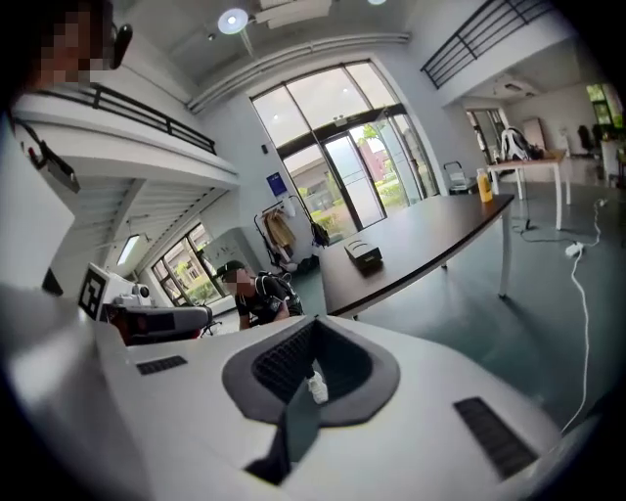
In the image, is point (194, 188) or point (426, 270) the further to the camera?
point (194, 188)

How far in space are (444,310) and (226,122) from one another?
483.5 centimetres

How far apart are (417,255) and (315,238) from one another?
2444 mm

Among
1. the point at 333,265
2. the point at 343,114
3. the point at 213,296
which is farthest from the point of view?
the point at 213,296

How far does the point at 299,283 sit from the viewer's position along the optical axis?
2694 mm

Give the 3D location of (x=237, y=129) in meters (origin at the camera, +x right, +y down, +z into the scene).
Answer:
(-1.736, -2.618, 2.571)

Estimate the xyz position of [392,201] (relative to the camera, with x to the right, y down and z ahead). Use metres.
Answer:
(1.883, -1.100, 3.250)

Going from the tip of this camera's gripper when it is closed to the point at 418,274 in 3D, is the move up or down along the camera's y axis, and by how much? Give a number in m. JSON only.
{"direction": "down", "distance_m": 0.047}

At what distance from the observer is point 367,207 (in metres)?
3.304

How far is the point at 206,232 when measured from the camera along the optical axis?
123.86 inches

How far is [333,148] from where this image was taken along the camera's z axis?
3006mm

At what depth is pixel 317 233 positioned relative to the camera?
2.848 metres

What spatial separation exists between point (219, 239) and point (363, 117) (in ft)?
13.718

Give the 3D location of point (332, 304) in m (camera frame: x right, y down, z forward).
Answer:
(0.063, 0.214, 0.518)

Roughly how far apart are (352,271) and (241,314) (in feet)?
3.540

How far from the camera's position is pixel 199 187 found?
240.3 cm

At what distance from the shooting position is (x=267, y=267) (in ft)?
10.895

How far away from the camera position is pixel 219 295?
3.890 m

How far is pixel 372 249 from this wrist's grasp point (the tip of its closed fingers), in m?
0.591

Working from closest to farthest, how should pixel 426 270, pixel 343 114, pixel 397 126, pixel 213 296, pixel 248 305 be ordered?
1. pixel 426 270
2. pixel 248 305
3. pixel 397 126
4. pixel 343 114
5. pixel 213 296

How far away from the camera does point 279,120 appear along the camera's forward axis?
2741 mm

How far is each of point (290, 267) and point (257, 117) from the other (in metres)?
3.396

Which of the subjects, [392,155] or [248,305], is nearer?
[248,305]

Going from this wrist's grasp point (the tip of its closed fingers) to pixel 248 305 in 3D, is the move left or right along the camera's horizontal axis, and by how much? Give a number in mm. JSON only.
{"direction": "left", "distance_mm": 550}

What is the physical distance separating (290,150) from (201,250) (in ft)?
11.391

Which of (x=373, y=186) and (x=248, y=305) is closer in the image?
(x=248, y=305)

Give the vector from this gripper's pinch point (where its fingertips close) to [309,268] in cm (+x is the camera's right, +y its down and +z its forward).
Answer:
(-9.9, 39.9, 288.8)
